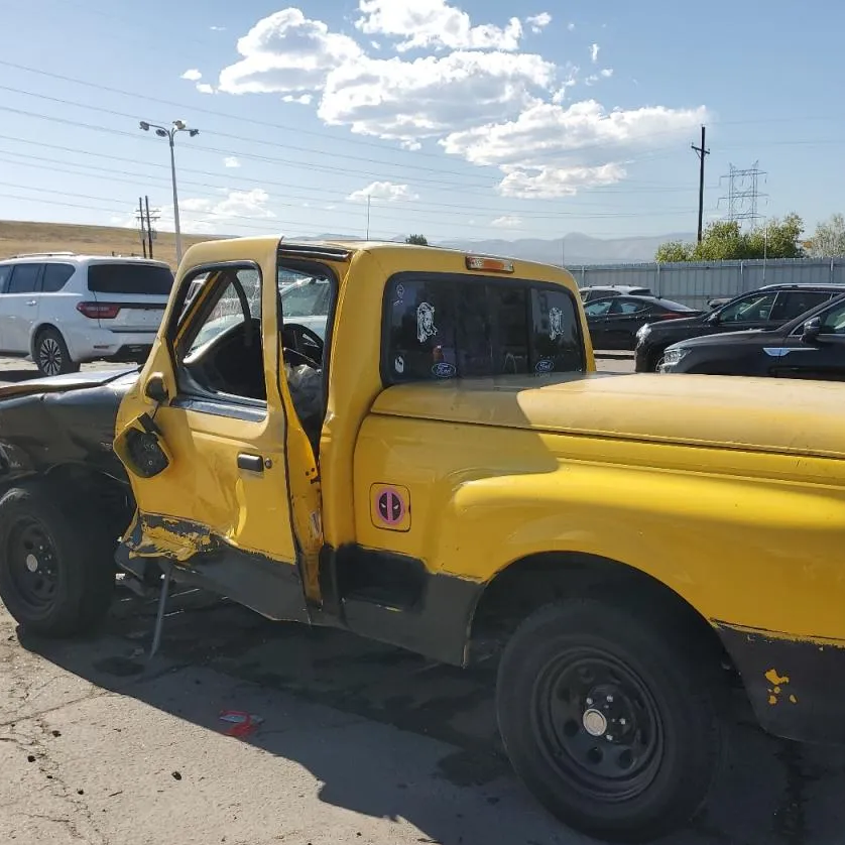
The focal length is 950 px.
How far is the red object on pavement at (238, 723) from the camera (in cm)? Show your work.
Edges: (219, 716), (258, 728)
Actual size ≈ 17.2 cm
Size in the image = √((258 − 219)² + (728 − 716)²) = 41 px
Distance = focal length × actual size / size in the image = 950 × 17.2 / 41 = 398.5 cm
